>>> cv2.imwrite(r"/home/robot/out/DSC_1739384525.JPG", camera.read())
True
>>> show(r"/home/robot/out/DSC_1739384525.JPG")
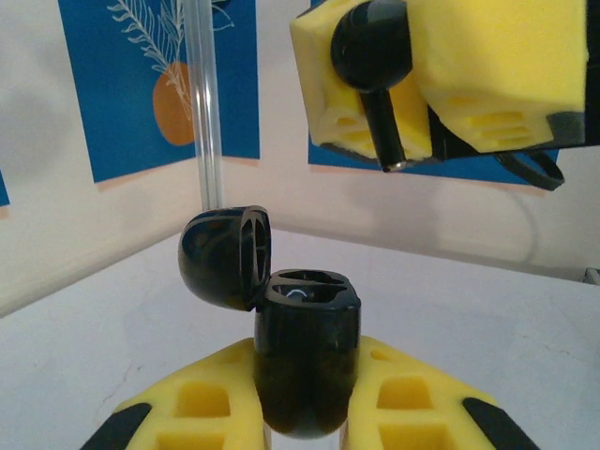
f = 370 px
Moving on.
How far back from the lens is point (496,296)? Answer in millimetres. 508
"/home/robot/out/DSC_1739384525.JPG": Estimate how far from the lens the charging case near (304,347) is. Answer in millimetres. 64
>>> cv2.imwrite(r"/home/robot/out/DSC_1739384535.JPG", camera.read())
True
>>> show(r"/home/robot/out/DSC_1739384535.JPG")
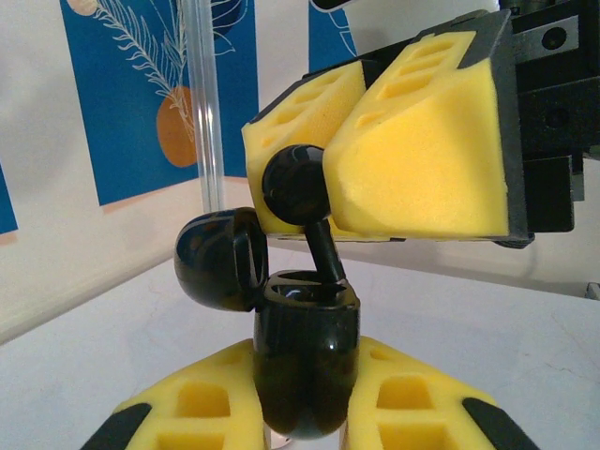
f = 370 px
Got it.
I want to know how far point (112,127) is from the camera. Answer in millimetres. 605
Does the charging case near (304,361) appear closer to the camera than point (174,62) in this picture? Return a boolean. true
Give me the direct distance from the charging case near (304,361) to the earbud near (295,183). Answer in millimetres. 32
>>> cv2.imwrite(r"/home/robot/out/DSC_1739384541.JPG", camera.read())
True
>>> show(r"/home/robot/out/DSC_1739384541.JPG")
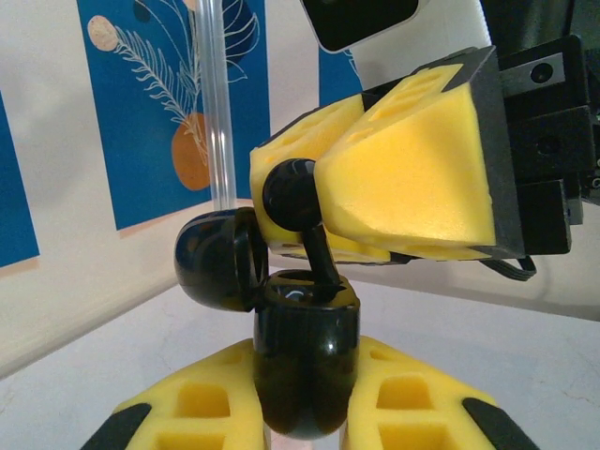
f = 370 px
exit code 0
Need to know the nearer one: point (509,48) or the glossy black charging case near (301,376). glossy black charging case near (301,376)
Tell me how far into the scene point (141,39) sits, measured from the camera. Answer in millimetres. 629
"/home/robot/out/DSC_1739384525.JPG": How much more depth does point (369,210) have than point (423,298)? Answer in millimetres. 209
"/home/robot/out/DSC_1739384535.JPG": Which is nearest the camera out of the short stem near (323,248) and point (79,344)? short stem near (323,248)
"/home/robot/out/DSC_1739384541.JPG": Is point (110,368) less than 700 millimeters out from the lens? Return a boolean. true
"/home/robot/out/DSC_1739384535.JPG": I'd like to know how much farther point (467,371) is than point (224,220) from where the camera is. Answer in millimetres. 330
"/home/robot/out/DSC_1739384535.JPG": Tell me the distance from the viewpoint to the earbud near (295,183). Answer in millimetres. 67
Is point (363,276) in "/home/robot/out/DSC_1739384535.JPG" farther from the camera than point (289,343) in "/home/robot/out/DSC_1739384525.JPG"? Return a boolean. true
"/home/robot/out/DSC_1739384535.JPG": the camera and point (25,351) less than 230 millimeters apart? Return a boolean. false
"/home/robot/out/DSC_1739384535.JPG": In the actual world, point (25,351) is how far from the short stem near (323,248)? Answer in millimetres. 526
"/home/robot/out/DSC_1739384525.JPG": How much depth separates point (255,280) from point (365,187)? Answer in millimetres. 627
